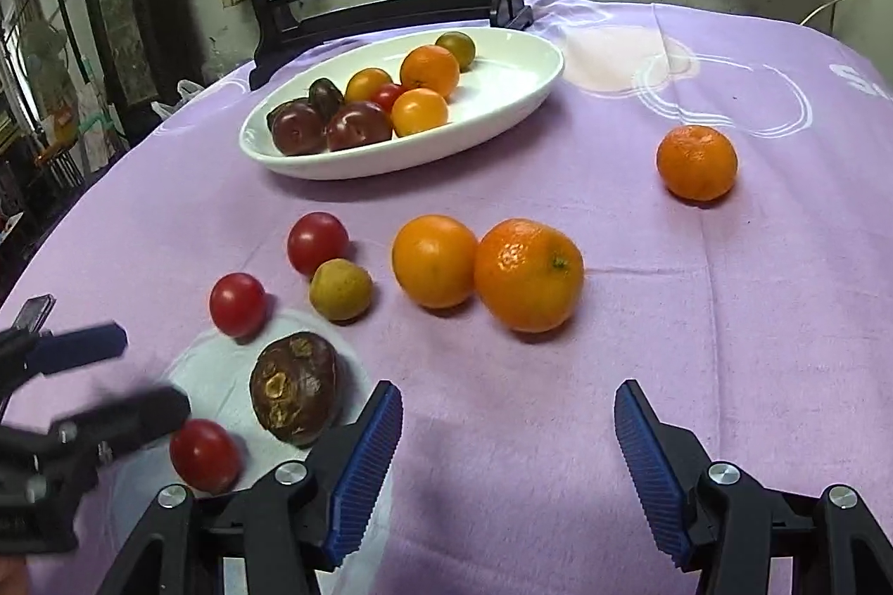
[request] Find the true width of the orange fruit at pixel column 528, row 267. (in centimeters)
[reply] 4.0 cm.
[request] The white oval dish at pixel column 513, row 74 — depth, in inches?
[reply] 13.0 in.
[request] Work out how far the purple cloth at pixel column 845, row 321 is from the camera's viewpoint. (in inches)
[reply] 5.8 in.
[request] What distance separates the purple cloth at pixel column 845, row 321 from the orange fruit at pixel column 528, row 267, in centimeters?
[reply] 14.1 cm.
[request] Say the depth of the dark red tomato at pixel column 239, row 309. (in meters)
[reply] 0.169 m.
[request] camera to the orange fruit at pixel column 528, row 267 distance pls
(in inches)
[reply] 5.9 in.
